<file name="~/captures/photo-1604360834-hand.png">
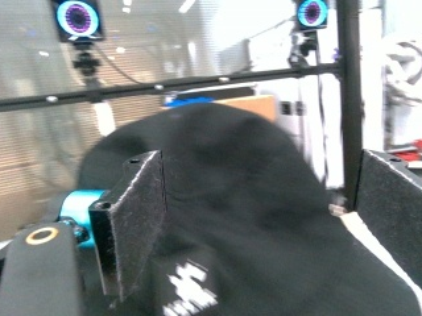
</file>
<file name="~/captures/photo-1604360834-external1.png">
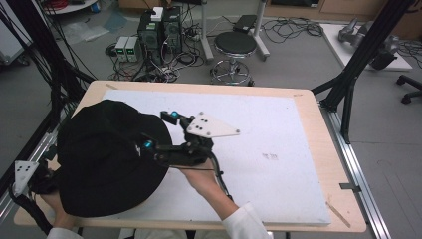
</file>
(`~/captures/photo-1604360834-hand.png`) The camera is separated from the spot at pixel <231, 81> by 1.21 m.
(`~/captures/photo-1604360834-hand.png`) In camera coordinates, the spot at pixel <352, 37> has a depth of 1.18 m.
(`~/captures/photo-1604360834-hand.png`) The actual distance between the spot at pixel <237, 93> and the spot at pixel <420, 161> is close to 1.82 m.
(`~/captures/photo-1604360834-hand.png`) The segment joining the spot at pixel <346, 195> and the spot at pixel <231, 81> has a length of 0.79 m.
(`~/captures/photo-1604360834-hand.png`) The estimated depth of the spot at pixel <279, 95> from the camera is 2.30 m.
